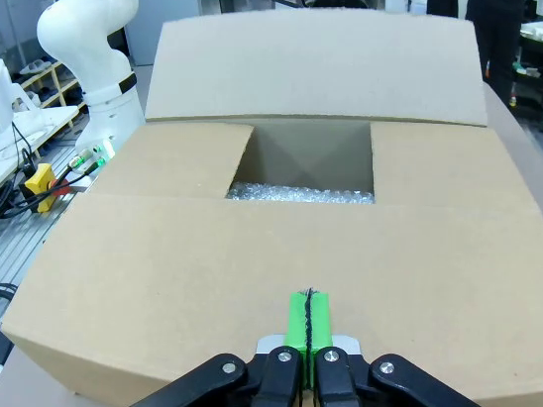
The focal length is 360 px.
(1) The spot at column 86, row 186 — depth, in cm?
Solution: 71.8
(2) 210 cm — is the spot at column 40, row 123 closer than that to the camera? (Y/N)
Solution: Y
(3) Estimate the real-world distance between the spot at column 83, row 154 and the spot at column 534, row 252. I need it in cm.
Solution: 78.0
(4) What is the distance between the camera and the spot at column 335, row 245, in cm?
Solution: 19.3
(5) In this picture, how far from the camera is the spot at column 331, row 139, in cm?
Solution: 33.3
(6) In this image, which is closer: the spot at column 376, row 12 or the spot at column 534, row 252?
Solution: spot at column 534, row 252
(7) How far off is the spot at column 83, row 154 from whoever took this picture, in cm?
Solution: 69.6
